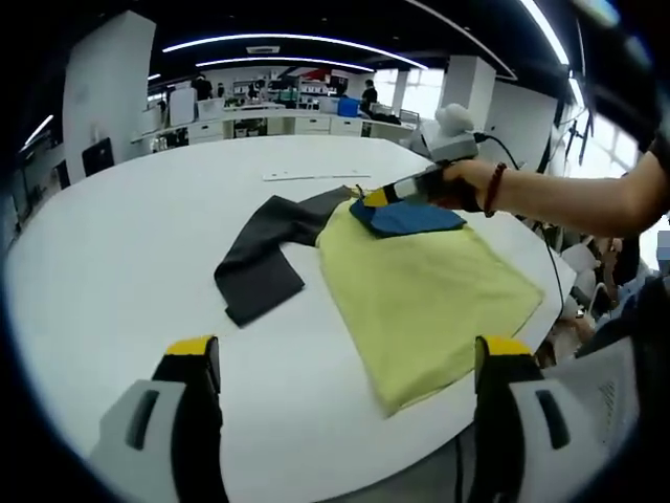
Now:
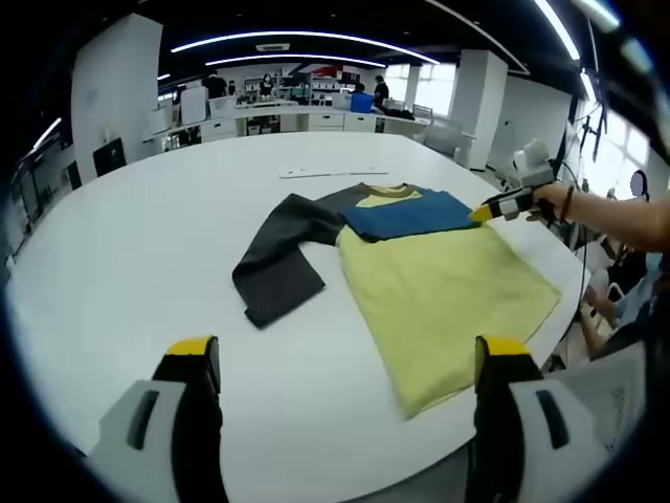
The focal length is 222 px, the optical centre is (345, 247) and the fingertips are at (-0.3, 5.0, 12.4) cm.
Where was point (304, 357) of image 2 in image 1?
[283, 355]
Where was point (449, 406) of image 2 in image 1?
[428, 404]
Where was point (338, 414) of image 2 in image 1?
[319, 411]
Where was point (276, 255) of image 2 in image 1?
[258, 255]
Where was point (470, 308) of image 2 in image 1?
[449, 308]
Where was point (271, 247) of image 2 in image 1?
[253, 248]
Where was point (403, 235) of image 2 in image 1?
[384, 236]
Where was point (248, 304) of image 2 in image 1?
[229, 303]
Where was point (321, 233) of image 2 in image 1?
[302, 234]
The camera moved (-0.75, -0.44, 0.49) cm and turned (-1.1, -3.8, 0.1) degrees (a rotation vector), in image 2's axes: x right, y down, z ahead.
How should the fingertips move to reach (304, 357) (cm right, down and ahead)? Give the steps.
Match in image 1: (283, 355)
Lens distortion: too large to triangulate
Estimated depth ≈ 18.8 cm
Right of the camera ≈ -3.9 cm
Down from the camera ≈ 10.4 cm
Offset = (right, down, depth) - fingertips = (-3.9, 10.4, 18.8) - (-0.3, 5.0, 12.4) = (-3.6, 5.4, 6.4) cm
Between the fingers? no
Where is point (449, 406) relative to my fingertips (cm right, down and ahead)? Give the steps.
Match in image 1: (428, 404)
Lens distortion: too large to triangulate
Estimated depth ≈ 15.2 cm
Right of the camera ≈ 9.9 cm
Down from the camera ≈ 15.0 cm
Offset = (right, down, depth) - fingertips = (9.9, 15.0, 15.2) - (-0.3, 5.0, 12.4) = (10.2, 10.0, 2.8) cm
Between the fingers? no
